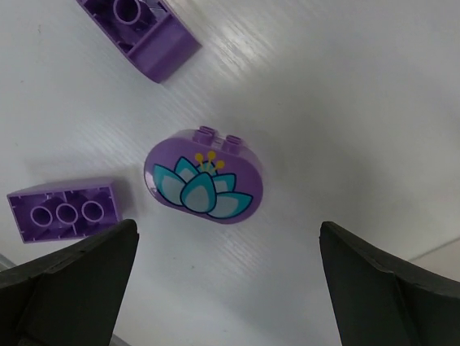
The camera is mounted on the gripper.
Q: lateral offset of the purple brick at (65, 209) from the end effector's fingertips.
Left by 96 millimeters
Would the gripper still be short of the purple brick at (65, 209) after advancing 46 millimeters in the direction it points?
No
